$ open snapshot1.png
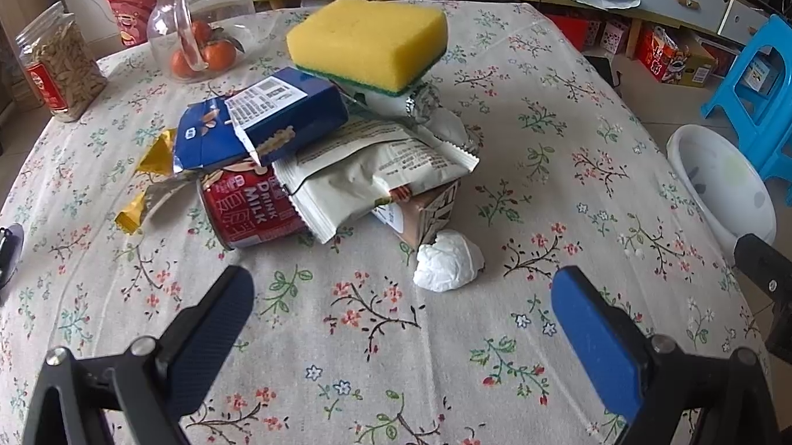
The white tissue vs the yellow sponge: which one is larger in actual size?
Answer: The yellow sponge
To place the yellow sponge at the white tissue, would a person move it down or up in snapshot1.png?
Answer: Down
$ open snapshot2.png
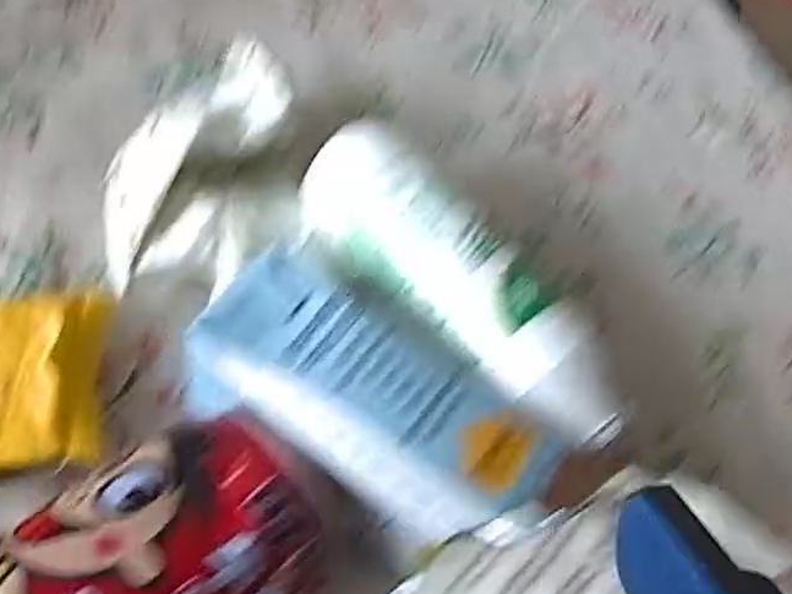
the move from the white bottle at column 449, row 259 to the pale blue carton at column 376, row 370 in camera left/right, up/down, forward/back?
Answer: 2.2 cm to the left / 2.6 cm down / 2.2 cm back
